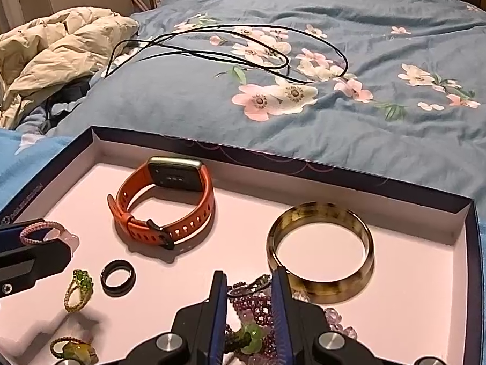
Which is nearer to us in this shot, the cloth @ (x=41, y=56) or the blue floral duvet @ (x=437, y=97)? blue floral duvet
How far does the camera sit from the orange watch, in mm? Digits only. 224
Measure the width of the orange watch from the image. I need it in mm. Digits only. 67
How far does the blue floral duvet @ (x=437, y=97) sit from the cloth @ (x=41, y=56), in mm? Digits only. 906
